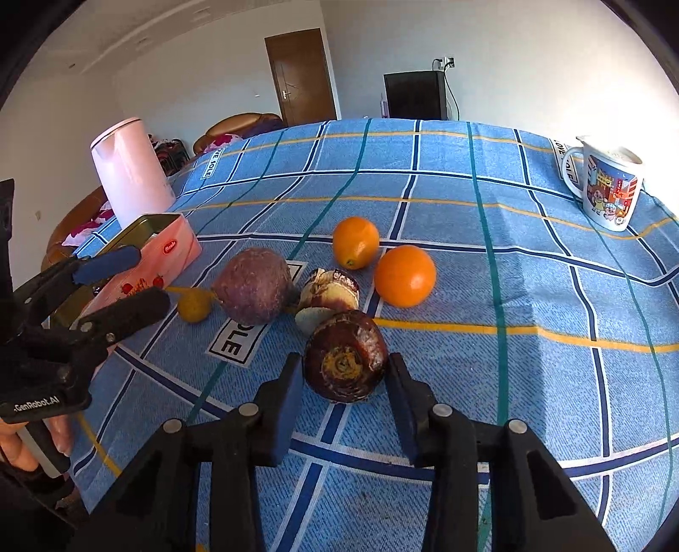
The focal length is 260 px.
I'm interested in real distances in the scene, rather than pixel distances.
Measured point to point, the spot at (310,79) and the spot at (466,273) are 455.6cm apart.
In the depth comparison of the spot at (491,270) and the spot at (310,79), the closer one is the spot at (491,270).
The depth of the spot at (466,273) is 16.4cm.
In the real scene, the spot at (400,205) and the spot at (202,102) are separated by 439.6cm, point to point.
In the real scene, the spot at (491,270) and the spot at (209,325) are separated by 20.4cm, point to point.
